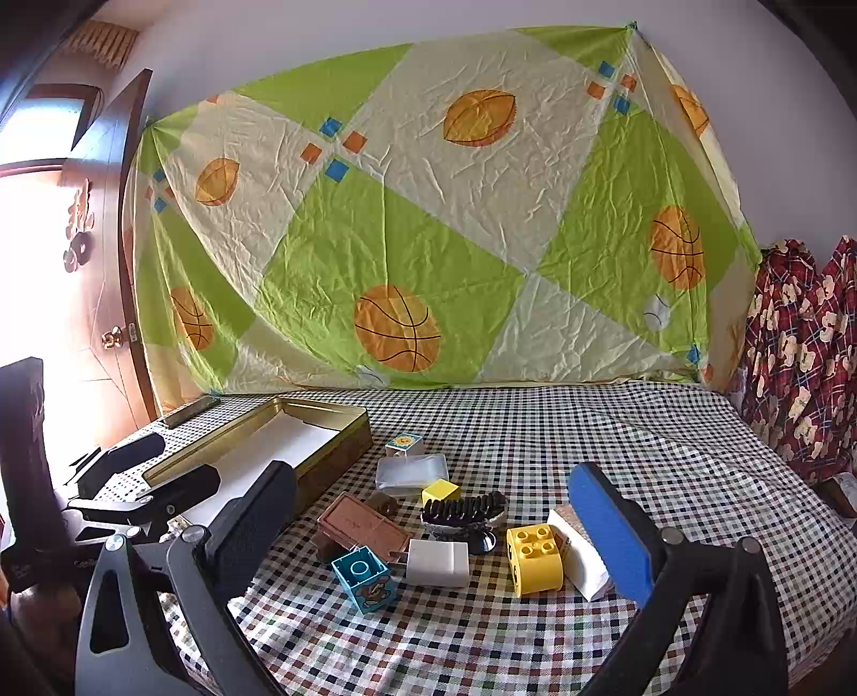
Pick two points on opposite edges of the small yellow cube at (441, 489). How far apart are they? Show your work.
True size ≈ 3.7 cm
Edge pixels: (421, 494), (459, 486)
Size in the image = √((459 - 421)² + (494 - 486)²) = 39 px
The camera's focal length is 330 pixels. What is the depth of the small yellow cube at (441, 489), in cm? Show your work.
Distance from the camera = focal length × true size / size in the image = 330 × 3.7 / 39 = 31.3 cm
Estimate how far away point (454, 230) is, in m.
0.516
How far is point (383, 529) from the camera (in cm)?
25.4
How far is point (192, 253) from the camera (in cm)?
58.8
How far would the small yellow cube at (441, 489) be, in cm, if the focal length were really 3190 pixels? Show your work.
Distance from the camera = focal length × true size / size in the image = 3190 × 3.7 / 39 = 302.6 cm
